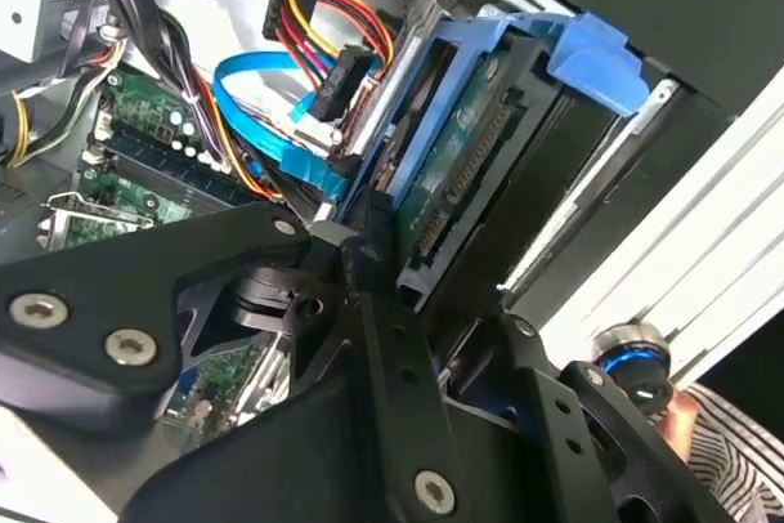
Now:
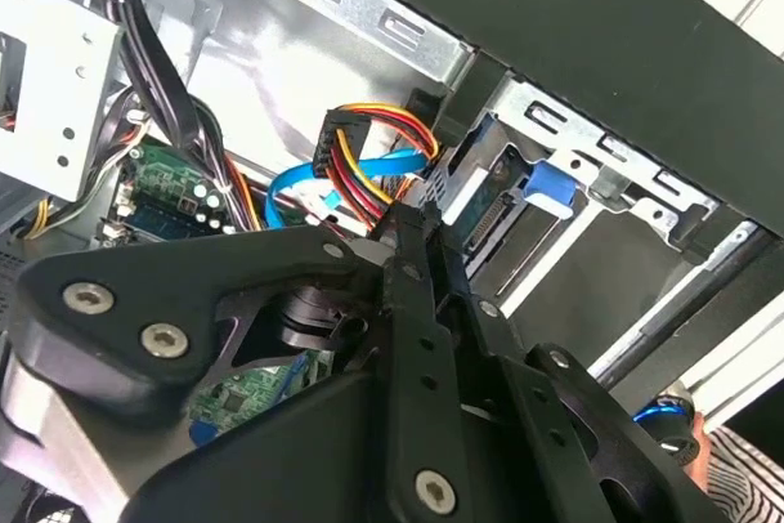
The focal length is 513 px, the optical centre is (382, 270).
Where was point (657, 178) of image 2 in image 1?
hidden
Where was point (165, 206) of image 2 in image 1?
[143, 135]
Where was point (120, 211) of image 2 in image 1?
[98, 136]
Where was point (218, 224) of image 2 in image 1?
[193, 152]
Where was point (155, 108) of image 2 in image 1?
[120, 8]
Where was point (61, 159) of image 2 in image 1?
[13, 13]
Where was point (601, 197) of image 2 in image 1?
hidden
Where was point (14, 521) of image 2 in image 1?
out of view
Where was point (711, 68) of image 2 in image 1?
out of view
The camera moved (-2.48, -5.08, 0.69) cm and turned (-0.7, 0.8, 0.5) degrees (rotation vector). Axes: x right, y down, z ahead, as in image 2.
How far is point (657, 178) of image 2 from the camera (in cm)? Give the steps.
Match in image 1: hidden, so can't triangulate
Estimated depth ≈ 15.3 cm
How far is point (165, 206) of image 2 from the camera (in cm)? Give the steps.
Match in image 1: (143, 135)
Lens distortion: small
Corrected for the turn = (143, 135) rotated by (0.7, -0.8, -0.5) degrees = (132, 129)
Disparity in y = 129 − 206 = -77 px
Pixels from centre = 129 − 270 = -141 px
Depth = (focal length × move down − pixels from centre × move ahead) ÷ disparity = (513 × (-5.08) − (-141) × 0.69) ÷ (-77) = (-2606.04 − (-97.29)) ÷ (-77) = -2508.75 ÷ (-77) = 32.6 cm
